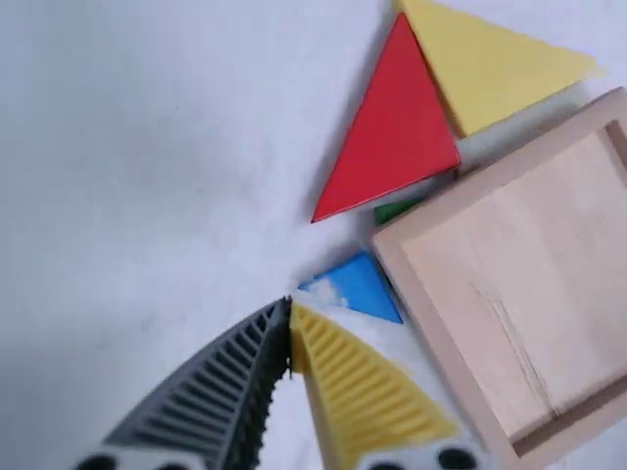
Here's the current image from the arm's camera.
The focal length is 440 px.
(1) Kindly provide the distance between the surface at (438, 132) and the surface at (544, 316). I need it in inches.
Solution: ~3.7 inches
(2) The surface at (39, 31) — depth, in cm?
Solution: ~19.0 centimetres
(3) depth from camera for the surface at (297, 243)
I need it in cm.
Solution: ~19.1 centimetres
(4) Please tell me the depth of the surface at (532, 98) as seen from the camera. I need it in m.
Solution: ~0.186 metres
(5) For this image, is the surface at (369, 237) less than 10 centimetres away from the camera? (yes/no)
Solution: no
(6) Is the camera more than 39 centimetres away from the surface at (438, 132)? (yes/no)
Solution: no
